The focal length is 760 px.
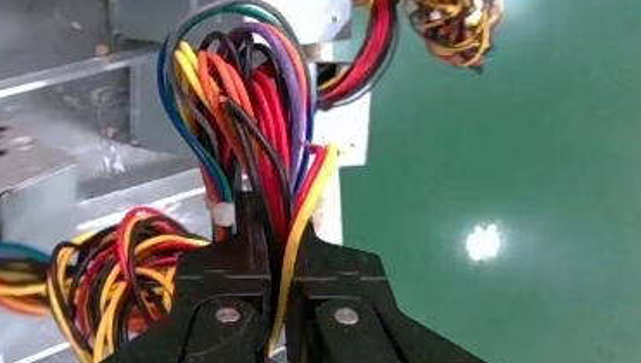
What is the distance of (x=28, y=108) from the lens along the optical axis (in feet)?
1.521

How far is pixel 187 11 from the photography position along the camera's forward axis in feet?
1.459

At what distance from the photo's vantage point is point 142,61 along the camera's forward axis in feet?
1.684

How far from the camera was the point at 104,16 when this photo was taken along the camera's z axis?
49.8cm

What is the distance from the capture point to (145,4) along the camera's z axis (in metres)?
0.469

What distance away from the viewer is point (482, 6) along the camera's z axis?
0.480 metres

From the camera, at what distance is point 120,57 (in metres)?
0.510

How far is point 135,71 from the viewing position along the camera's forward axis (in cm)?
51.5
